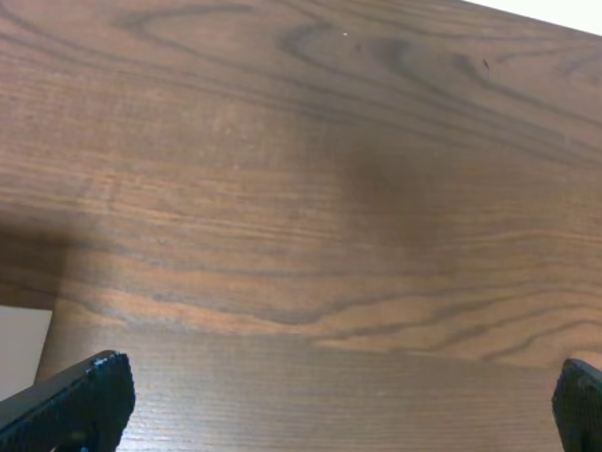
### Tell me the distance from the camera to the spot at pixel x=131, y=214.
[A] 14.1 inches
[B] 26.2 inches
A

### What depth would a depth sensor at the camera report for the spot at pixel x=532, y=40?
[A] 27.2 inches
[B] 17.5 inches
B

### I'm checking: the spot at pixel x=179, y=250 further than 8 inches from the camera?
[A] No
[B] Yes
B

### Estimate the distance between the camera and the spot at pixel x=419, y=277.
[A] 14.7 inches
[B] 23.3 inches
A

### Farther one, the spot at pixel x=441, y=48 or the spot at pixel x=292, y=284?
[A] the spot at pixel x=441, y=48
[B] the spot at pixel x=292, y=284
A

